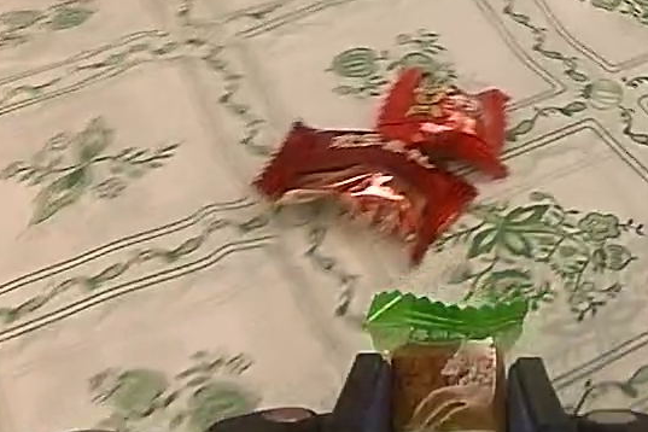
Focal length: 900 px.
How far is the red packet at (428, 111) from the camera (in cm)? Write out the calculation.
Physical size ~ 3.6 cm
Endpoints: (385, 97), (503, 136)
Apparent size = sqrt((503 - 385)**2 + (136 - 97)**2) = 124 px
Depth = focal length * physical size / apparent size = 900 * 3.6 / 124 = 26.1 cm
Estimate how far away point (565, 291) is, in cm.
21.9
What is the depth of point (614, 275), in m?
0.223
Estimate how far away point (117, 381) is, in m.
0.195
